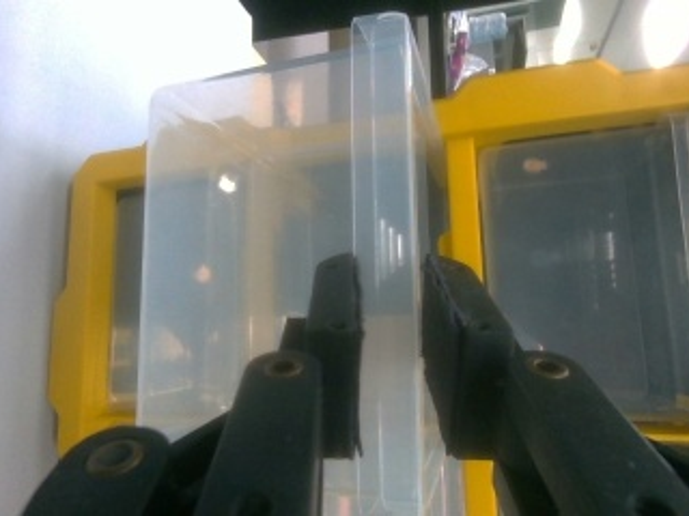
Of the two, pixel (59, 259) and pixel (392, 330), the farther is pixel (59, 259).
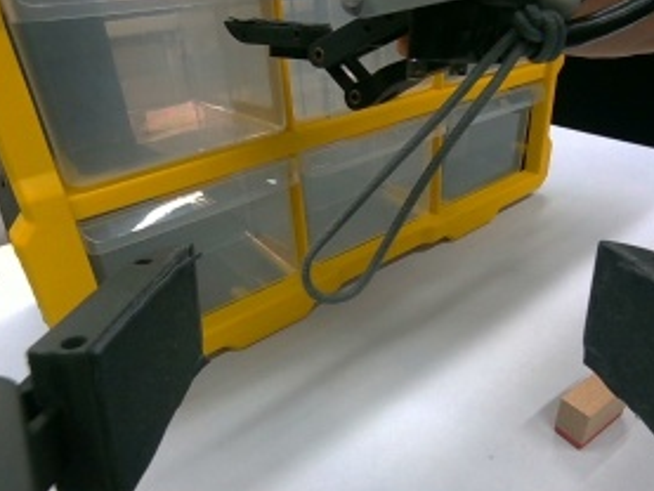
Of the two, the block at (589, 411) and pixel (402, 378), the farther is pixel (402, 378).
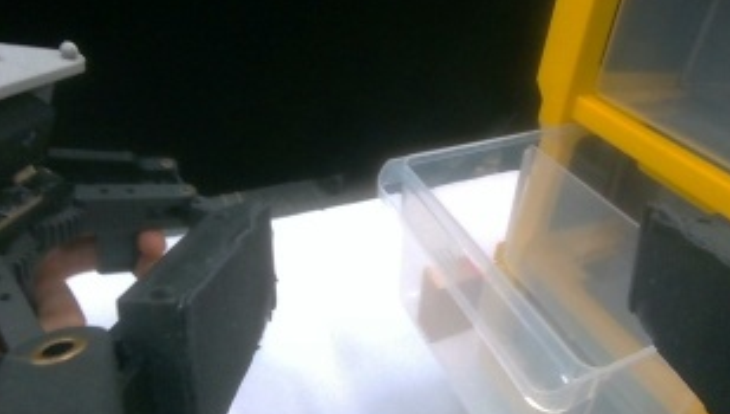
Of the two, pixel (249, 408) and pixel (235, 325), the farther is pixel (249, 408).
